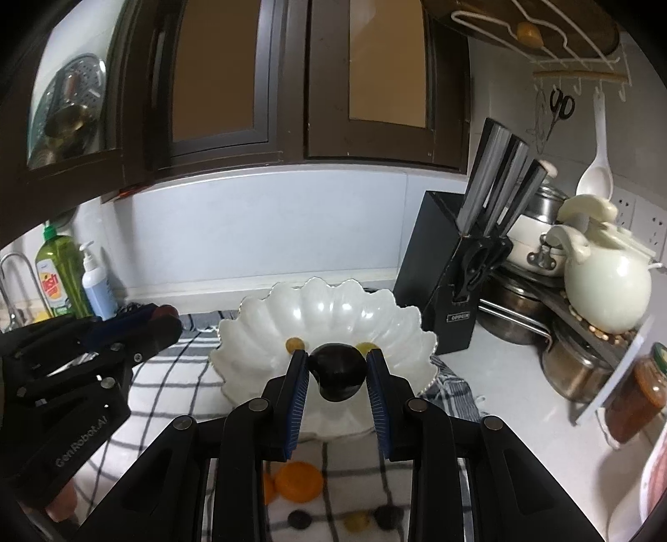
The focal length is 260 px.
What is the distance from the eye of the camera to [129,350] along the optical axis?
9.3cm

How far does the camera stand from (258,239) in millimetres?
435

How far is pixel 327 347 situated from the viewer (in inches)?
4.80

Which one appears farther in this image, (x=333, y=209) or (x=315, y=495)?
(x=333, y=209)

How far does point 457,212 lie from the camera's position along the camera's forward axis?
0.291 m

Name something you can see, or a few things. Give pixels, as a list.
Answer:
- small amber fruit [294, 343]

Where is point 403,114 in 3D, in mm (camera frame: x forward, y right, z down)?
(435, 138, -360)

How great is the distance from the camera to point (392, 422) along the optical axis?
0.247 feet

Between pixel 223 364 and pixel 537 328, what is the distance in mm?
463

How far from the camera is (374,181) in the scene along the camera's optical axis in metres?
0.419

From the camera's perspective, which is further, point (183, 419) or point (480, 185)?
point (480, 185)

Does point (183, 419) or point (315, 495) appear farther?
point (315, 495)

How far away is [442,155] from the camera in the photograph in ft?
1.550

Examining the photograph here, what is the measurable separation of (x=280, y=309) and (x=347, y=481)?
0.280 meters

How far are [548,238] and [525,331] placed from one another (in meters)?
0.176

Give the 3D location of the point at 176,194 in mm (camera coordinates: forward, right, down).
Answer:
(363, -280, -160)

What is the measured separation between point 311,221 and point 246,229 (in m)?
0.115

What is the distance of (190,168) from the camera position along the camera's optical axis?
446 millimetres
